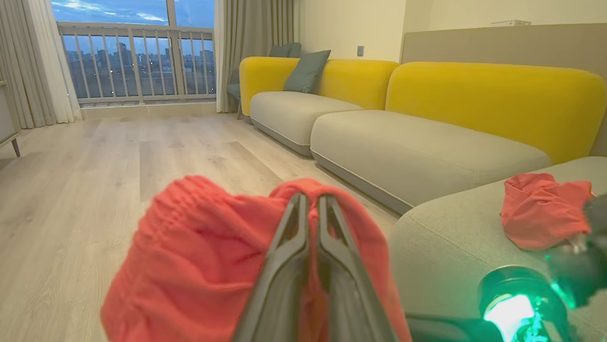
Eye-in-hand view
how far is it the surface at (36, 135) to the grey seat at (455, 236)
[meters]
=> Roughly 3.383m in a straight line.
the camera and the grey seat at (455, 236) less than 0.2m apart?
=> no
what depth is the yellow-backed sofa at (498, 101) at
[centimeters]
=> Roughly 139.5cm.
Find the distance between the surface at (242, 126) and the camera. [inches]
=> I'd estimate 120.7in.
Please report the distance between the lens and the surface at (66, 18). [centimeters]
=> 317.4cm, roughly.
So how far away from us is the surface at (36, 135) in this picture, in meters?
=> It's about 2.612m away.
